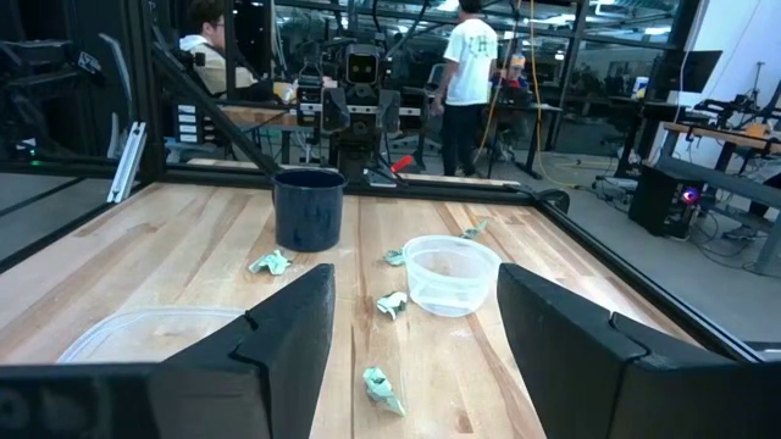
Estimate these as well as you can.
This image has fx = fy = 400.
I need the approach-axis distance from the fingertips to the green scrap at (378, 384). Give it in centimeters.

15.6 cm ahead.

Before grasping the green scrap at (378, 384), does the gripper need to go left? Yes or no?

Yes

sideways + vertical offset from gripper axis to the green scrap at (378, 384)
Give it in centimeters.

The gripper should go 1.8 cm to the left and 18.2 cm down.

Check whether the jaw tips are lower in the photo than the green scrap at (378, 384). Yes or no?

No.

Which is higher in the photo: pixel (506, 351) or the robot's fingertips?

The robot's fingertips are higher in the photo.

